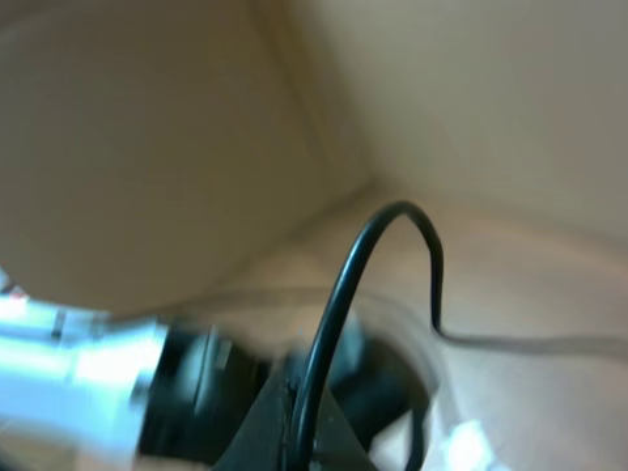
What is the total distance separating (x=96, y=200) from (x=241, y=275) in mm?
328

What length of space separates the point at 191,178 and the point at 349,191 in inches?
14.57

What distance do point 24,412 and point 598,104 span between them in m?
0.586

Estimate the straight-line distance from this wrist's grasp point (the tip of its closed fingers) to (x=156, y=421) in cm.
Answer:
16.2

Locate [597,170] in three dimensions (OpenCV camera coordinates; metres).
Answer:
(0.346, -0.079, 0.527)

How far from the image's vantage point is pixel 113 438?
0.738 feet

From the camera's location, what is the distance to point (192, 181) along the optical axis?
32.70 inches

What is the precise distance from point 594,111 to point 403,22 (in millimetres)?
304

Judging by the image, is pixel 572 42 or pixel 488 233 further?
pixel 488 233

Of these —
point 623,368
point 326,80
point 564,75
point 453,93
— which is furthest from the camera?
point 326,80

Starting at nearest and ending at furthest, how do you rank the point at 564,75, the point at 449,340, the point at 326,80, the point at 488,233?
the point at 564,75
the point at 449,340
the point at 488,233
the point at 326,80

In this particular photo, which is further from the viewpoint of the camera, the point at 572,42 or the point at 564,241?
the point at 564,241

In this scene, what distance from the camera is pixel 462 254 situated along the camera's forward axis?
0.680 m

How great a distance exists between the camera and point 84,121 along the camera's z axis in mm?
706

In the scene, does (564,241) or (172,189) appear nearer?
(564,241)

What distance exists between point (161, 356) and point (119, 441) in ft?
0.161

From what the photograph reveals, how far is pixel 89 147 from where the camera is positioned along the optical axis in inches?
28.52

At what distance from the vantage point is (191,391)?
223 millimetres

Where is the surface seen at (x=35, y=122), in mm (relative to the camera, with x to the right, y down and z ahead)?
(-457, -186, 674)

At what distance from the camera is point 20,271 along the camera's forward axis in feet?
2.425

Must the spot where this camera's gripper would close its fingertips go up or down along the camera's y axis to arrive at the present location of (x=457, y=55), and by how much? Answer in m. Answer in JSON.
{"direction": "up", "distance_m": 0.288}

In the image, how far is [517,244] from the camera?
648 mm

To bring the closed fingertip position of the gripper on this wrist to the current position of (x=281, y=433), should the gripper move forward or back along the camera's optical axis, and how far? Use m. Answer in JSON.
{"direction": "back", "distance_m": 0.028}

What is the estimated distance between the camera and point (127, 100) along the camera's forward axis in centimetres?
72.7

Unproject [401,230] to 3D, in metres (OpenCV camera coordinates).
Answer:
(0.163, -0.009, 0.807)

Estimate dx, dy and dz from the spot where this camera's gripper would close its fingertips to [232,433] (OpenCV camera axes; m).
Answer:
(-0.040, 0.072, 0.132)

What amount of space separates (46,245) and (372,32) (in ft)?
2.251
